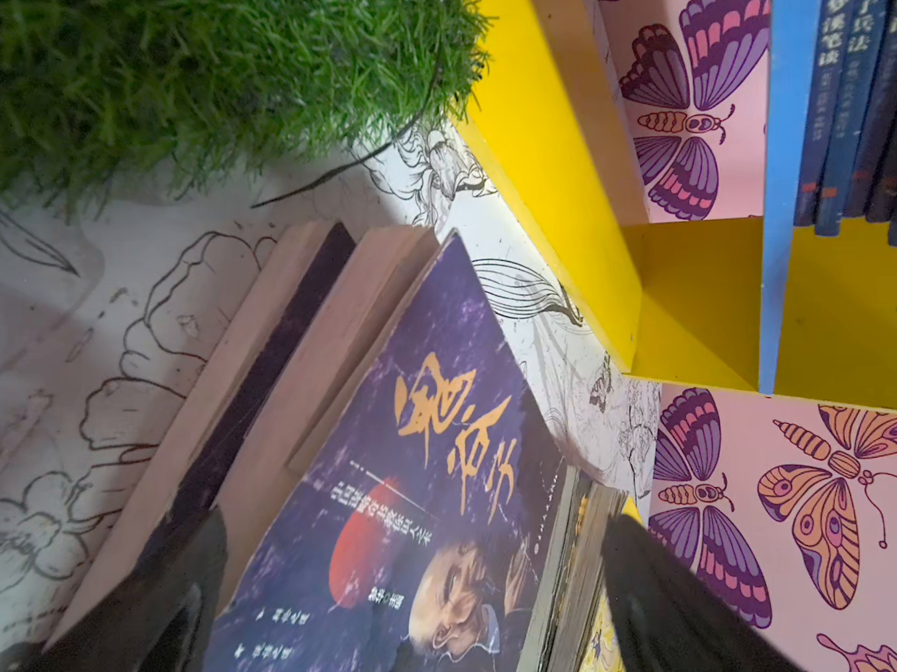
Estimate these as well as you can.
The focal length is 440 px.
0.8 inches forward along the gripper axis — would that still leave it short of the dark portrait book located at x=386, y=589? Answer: Yes.
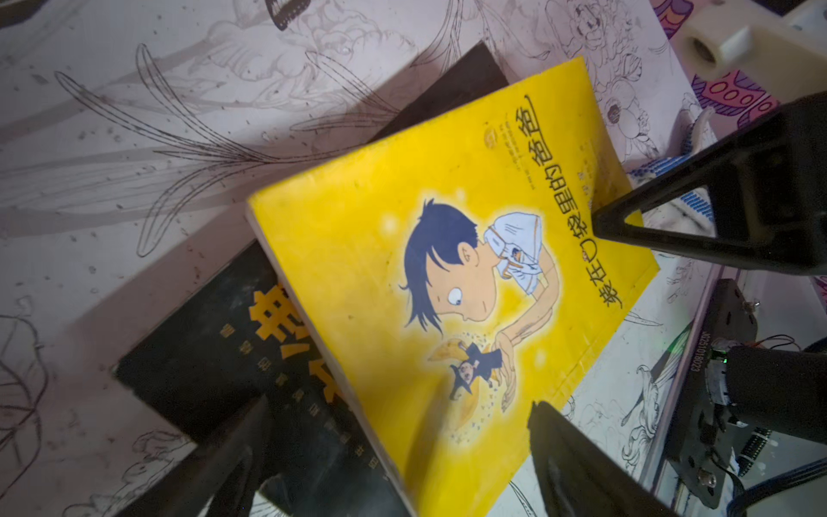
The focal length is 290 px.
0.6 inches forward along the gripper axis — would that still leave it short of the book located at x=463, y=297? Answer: Yes.
